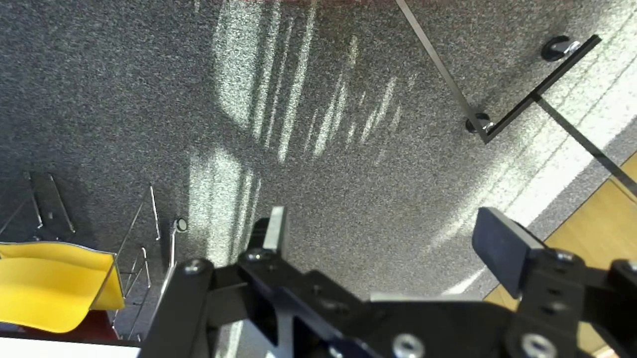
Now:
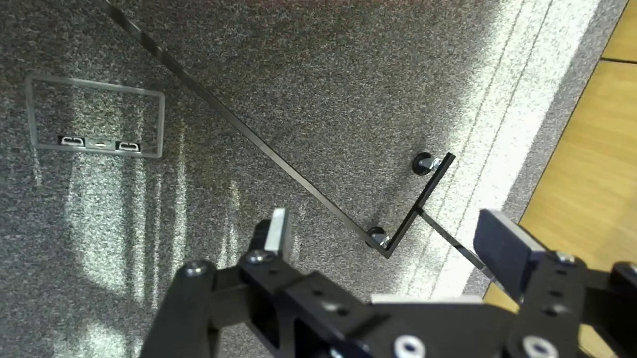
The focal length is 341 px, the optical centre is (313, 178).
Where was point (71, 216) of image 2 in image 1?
[217, 46]
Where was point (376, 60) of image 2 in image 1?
out of view
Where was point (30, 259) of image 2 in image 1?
[183, 80]
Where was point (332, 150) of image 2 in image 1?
[459, 18]
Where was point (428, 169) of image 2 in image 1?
[561, 54]
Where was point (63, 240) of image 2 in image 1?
[208, 68]
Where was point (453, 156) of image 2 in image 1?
[597, 40]
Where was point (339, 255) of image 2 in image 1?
[434, 136]
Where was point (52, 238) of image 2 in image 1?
[200, 64]
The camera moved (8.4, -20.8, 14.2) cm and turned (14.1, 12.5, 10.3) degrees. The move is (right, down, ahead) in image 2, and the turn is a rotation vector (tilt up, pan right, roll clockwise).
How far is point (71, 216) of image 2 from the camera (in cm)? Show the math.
In image 1: (217, 46)
Lens distortion: small
Without the rotation = (217, 46) rotated by (-14.1, -12.5, -10.3) degrees = (122, 154)
Parallax in y = 154 - 216 = -62 px
Pixels from centre = 154 - 178 = -24 px
Depth = (focal length * move down - pixels from centre * move ahead) / parallax = (341 * (-20.8) - (-24) * 14.2) / (-62) = (-7092.8 - (-340.8)) / (-62) = -6752 / (-62) = 108.9 cm
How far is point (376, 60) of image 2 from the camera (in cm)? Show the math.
In image 1: out of view, so can't triangulate
Depth ≈ 119.6 cm
